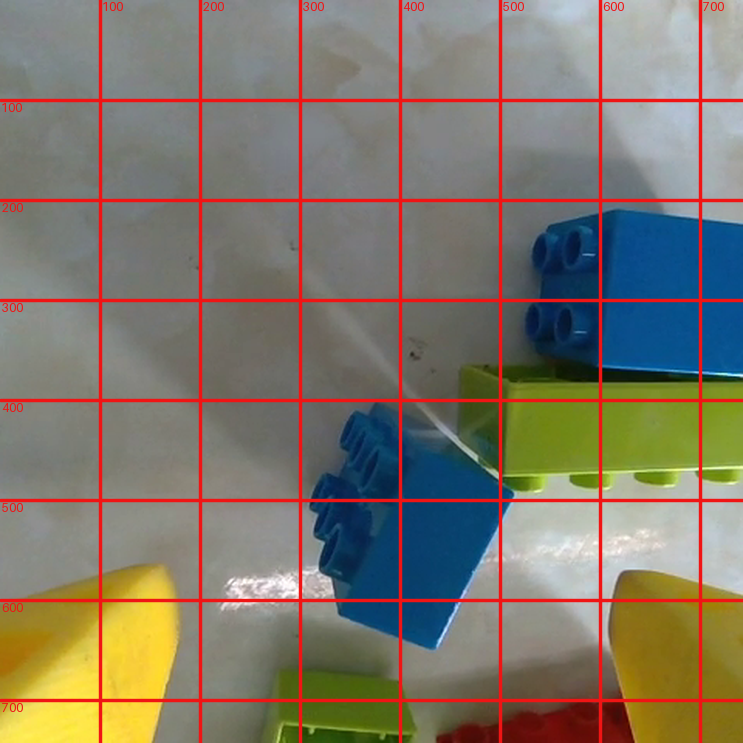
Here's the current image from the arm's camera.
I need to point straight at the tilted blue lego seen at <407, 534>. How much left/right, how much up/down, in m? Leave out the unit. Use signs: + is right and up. [0.002, 0.002]
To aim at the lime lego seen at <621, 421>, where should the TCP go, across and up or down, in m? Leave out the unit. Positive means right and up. [0.047, 0.009]
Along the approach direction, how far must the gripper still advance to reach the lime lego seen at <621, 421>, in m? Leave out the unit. 0.039
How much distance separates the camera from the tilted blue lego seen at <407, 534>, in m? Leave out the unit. 0.104
